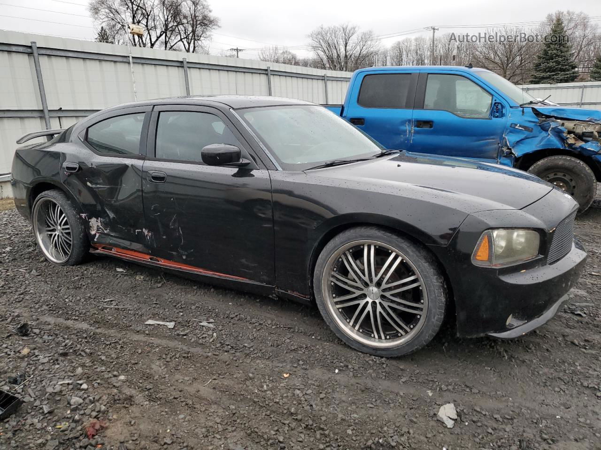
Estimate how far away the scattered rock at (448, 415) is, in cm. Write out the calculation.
Edges: (449, 403), (449, 428)
True span ≈ 12.8 cm
Span in pixels = 428 − 403 = 25 px
Focal length ≈ 430 px
Distance = focal length × true span / span in pixels = 430 × 12.8 / 25 = 220.2 cm
